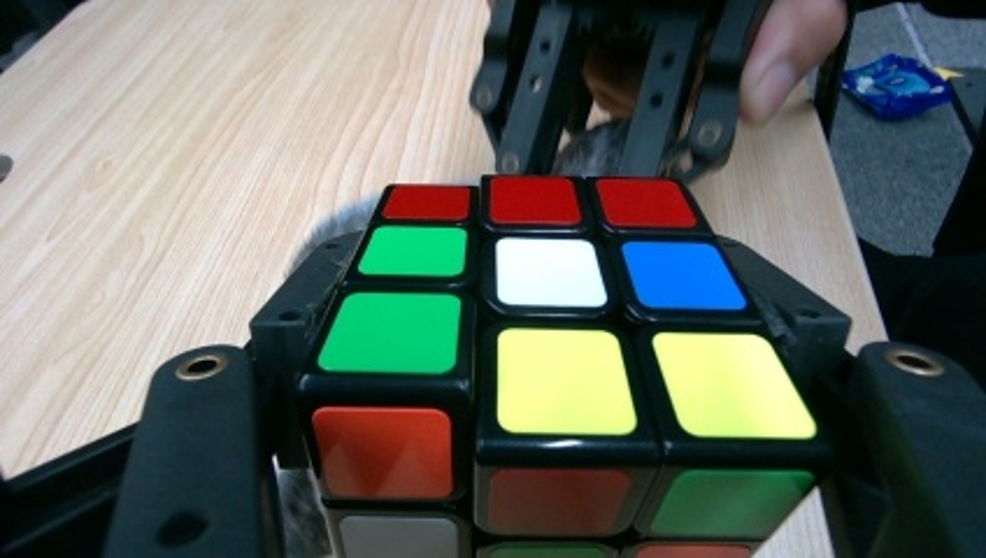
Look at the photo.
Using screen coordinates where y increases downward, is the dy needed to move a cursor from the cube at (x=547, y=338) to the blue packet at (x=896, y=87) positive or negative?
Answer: negative
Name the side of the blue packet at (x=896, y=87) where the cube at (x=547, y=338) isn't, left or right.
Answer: right
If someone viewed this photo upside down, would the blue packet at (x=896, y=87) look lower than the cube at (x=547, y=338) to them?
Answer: yes
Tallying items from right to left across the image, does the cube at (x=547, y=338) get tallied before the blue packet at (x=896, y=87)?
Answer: no
